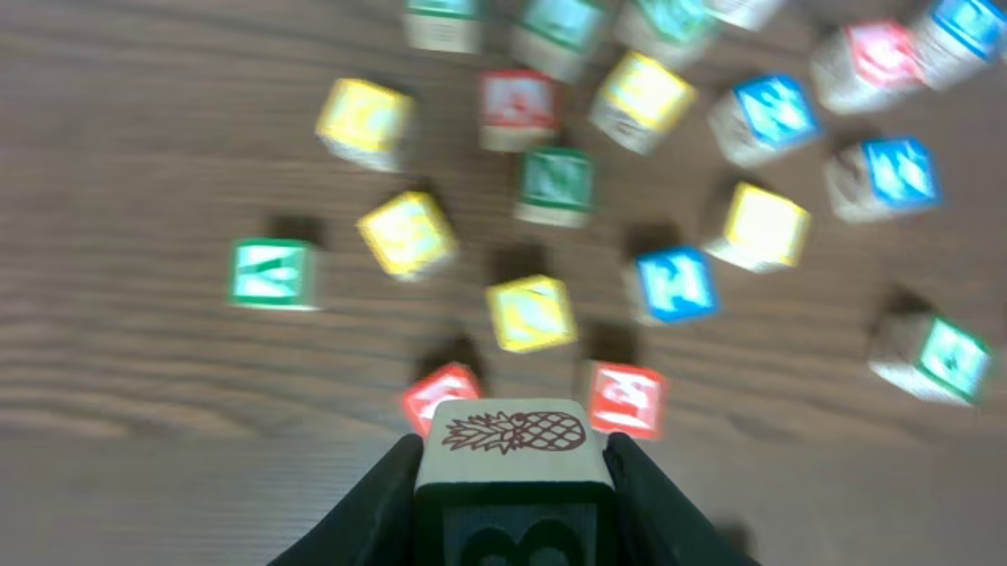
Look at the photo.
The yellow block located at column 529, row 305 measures 35mm across.
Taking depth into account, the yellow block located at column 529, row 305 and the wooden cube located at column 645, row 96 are 117mm apart.
